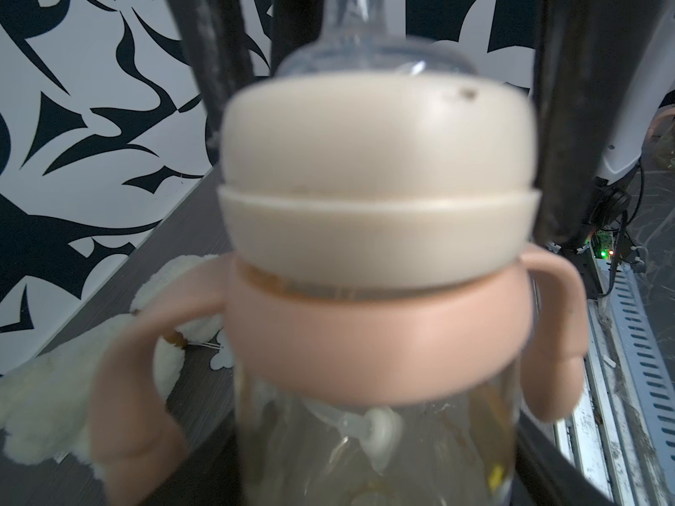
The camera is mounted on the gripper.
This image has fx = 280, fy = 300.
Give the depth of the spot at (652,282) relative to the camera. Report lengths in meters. 0.349 m
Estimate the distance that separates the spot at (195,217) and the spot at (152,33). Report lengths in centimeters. 34.8 cm
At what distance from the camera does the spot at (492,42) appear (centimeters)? 51.5 cm
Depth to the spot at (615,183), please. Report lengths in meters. 0.300 m
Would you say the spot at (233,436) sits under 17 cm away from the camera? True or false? true
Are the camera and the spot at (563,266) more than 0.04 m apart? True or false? true
